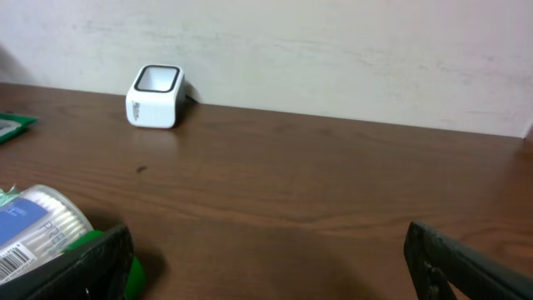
| the scanner approach-axis distance ahead of gripper (millimetres) | 401 |
| the scanner L-R distance from jaws (millimetres; use signs: + is right) | -197 |
